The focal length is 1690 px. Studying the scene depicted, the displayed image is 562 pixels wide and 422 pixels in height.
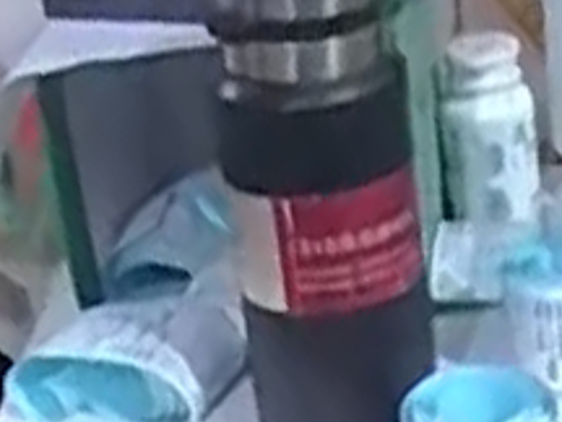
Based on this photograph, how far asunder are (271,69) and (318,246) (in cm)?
7.4

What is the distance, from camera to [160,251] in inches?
34.71

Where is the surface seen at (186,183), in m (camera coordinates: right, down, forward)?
(-0.048, -0.014, 0.870)

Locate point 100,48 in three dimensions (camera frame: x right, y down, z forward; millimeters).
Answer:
(-81, -73, 773)

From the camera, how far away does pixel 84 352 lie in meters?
0.767

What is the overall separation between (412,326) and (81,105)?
0.185 meters

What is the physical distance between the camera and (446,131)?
0.851 metres

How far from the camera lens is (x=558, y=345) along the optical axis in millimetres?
737

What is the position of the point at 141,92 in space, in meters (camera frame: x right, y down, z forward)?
(-0.065, -0.055, 0.805)

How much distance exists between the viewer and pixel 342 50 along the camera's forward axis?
66.4 centimetres

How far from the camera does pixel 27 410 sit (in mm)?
773

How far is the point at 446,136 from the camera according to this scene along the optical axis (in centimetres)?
85.5

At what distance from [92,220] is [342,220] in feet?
0.634

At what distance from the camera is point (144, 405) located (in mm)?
784

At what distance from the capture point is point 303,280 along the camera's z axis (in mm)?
681

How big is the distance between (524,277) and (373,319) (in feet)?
0.272
